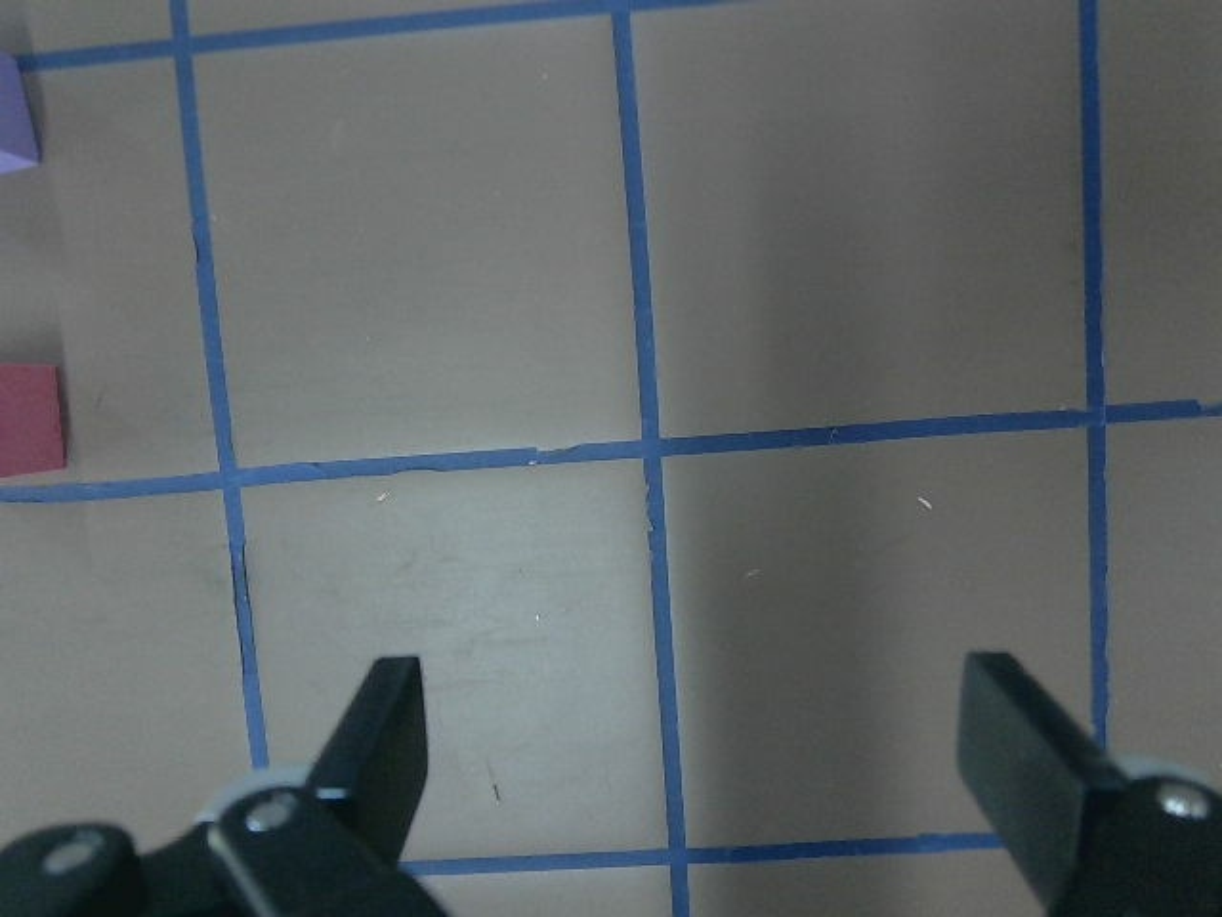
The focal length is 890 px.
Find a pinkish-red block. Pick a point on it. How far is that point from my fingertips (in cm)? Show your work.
Where the fingertips would meet: pixel (690, 672), depth ~ 15.9 cm
Pinkish-red block: pixel (31, 434), depth ~ 48.3 cm
Forward = object depth - fingertip depth = 48.3 - 15.9 = 32.4 cm
Right of the fingertips ~ -33.5 cm
Down from the fingertips ~ -5.0 cm
Straight-line distance = sqrt(forward**2 + right**2 + down**2) = sqrt(32.4**2 + (-33.5)**2 + (-5.0)**2) = 46.9 cm
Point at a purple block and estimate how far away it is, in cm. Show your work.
Pixel: (20, 148)
Edges: (20, 73), (20, 169)
Size in the image = 169 - 73 = 96 px
Real size ~ 5.4 cm
Depth = focal length * real size / size in the image = 890 * 5.4 / 96 = 50.1 cm
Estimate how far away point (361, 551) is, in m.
0.51
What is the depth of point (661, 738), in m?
0.51
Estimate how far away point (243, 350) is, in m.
0.50
